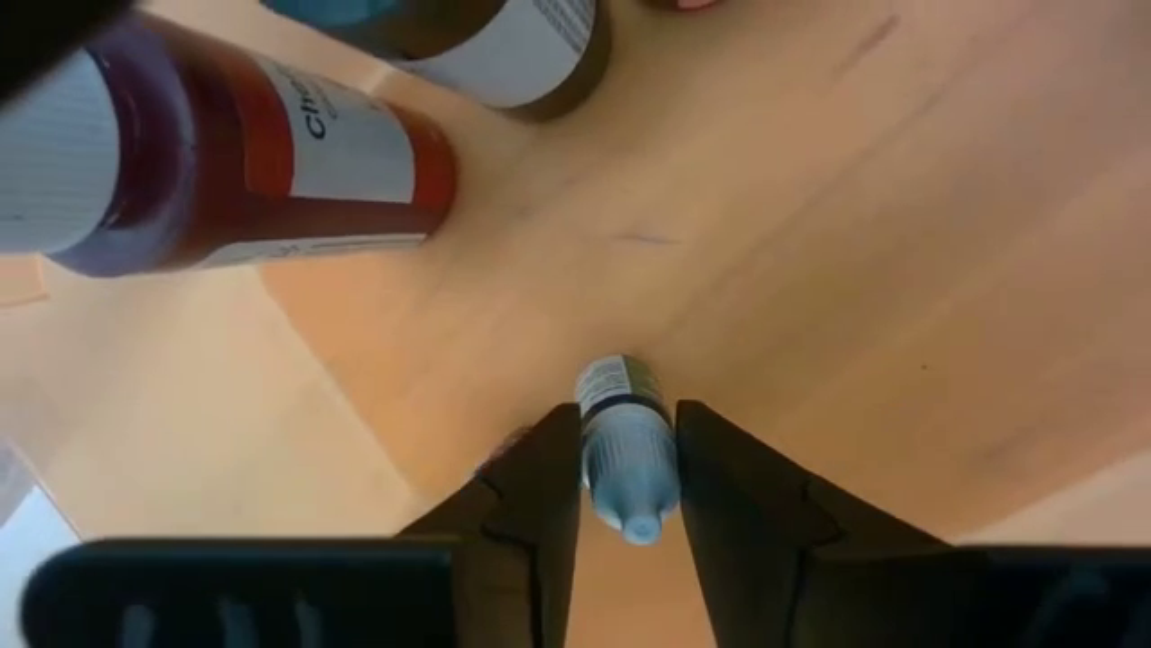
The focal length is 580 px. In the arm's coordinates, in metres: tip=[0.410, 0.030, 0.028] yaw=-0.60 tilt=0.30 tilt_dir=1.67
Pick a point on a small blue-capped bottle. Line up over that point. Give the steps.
Small blue-capped bottle: pixel (623, 468)
Going straight down, the gripper lands at: (633, 431)
Error right in the picture ≈ 0.000 m
Error up in the picture ≈ -0.002 m
Picture right, in the arm's axes = (cos(yaw), sin(yaw)) = (cos(-0.60), sin(-0.60)) = (0.825, -0.565)
Picture up, in the arm's axes = (-sin(yaw), cos(yaw)) = (0.565, 0.825)
Move = error right × picture right + error up × picture up = 0.000 × (0.825, -0.565) + (-0.002) × (0.565, 0.825) = (-0.001, -0.002) m
Target = tip + move = (0.410, 0.030) + (-0.001, -0.002) = (0.409, 0.028) m
Length of the move = √((-0.001)² + (-0.002)²) = 0.002 m
Lined up before the move (within 0.02 m)? 0.002 < 0.02, so yes
